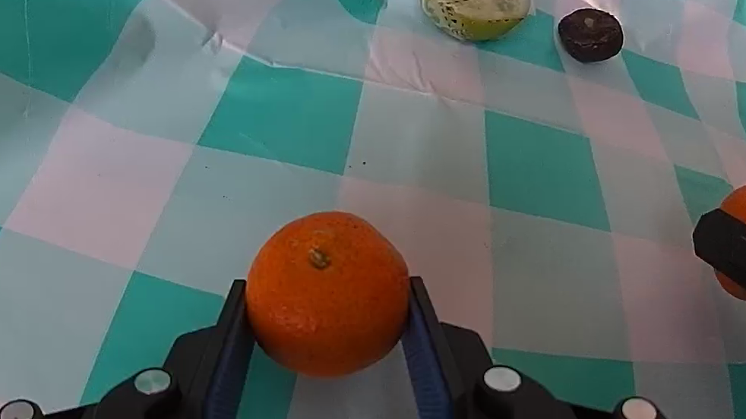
Operator: Using a heat-style depth colormap where near is light and far is dark, would the dark wrinkled fruit located at (x=591, y=36) or the orange fruit located at (x=325, y=283) be the lighter patch? Choose the dark wrinkled fruit located at (x=591, y=36) or the orange fruit located at (x=325, y=283).
[A] the dark wrinkled fruit
[B] the orange fruit
Robot: B
Operator: Horizontally speaking, is the dark wrinkled fruit located at (x=591, y=36) between the orange fruit located at (x=325, y=283) and the right edge of the image?
[A] yes
[B] no
Robot: A
Operator: Which side of the orange fruit located at (x=325, y=283), right or left as the camera sees it, would you poke so that it slides farther from the dark wrinkled fruit located at (x=591, y=36)?
[A] right
[B] left
Robot: A
